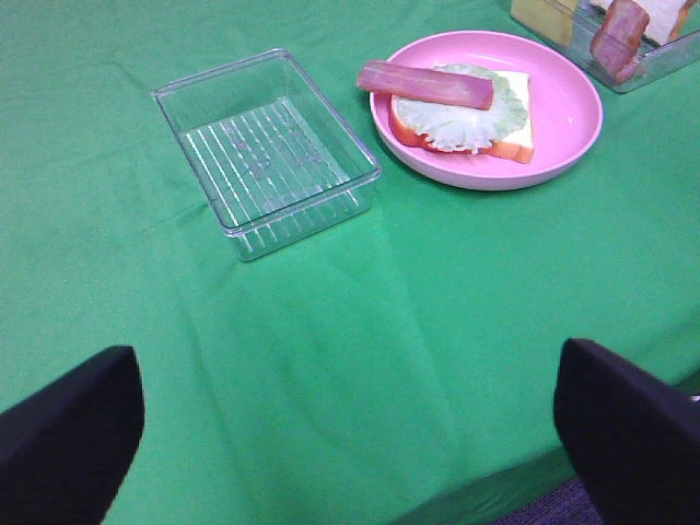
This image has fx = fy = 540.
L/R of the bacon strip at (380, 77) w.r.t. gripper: right
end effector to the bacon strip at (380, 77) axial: 43.2 centimetres
